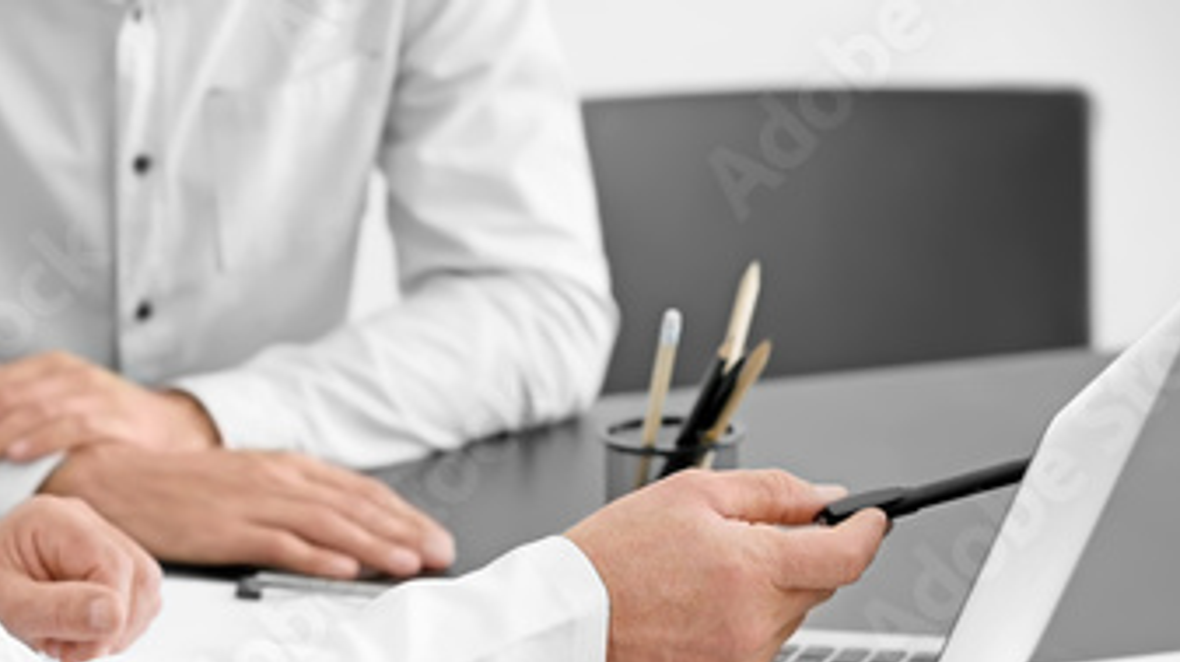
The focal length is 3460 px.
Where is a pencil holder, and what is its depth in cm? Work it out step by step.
Position in the image: (656, 457)
Edges: (604, 460), (740, 443)
Span in pixels = √((740 − 604)² + (460 − 443)²) = 137 px
Physical span ≈ 7.2 cm
Distance from the camera = focal length × physical span ÷ span in pixels = 3460 × 7.2 ÷ 137 = 181.8 cm
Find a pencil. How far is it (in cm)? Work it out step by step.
Position in the image: (719, 369)
Edges: (674, 471), (758, 260)
Span in pixels = √((758 − 674)² + (471 − 260)²) = 227 px
Physical span ≈ 11.7 cm
Distance from the camera = focal length × physical span ÷ span in pixels = 3460 × 11.7 ÷ 227 = 178.3 cm
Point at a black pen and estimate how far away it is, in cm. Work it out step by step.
Position in the image: (926, 492)
Edges: (817, 516), (1027, 471)
Span in pixels = √((1027 − 817)² + (516 − 471)²) = 215 px
Physical span ≈ 9.2 cm
Distance from the camera = focal length × physical span ÷ span in pixels = 3460 × 9.2 ÷ 215 = 148.1 cm
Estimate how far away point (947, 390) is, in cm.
215.4
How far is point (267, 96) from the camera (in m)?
2.285
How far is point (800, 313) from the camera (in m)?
2.562
